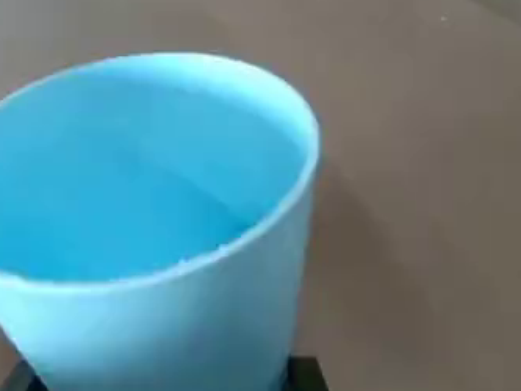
Q1. Tell me if the fragile blue ceramic cup at pixel (133, 257) would slide into a 20 centimetres opening without touching the sides. (Y/N)
A1. Y

Q2. Camera-to-fragile blue ceramic cup at pixel (133, 257) range? (Unit: cm)
A2. 17.3 centimetres

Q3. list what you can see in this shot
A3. blue cup, black gripper tips, brownish-grey surface

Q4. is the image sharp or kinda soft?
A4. It's fairly soft and blurry, with little fine detail.

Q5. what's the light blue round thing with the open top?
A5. a cup

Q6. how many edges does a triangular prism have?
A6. A triangular prism has nine edges.

